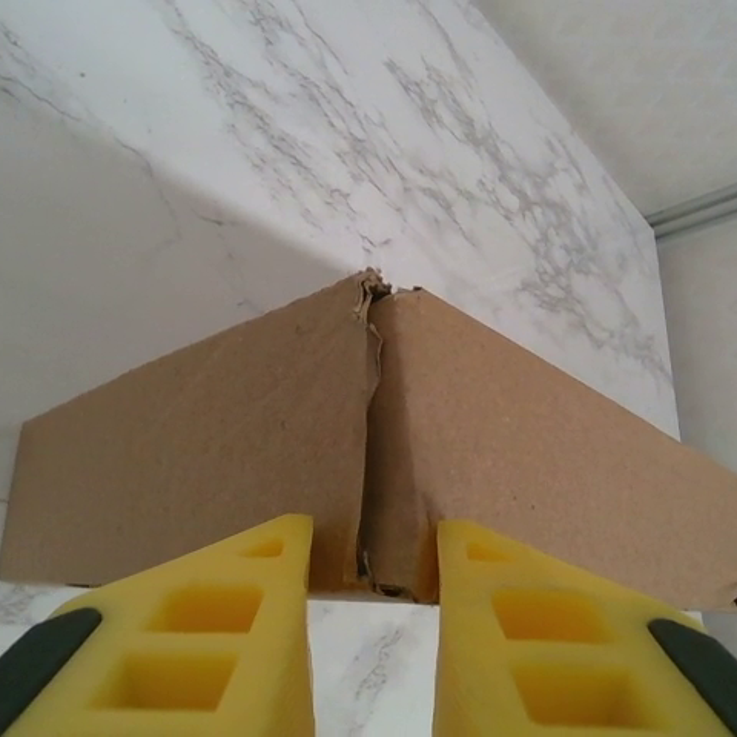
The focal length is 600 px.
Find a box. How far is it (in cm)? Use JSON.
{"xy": [363, 407], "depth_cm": 10.0}
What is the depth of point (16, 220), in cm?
21.1
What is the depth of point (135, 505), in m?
0.138
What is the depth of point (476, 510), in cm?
10.7
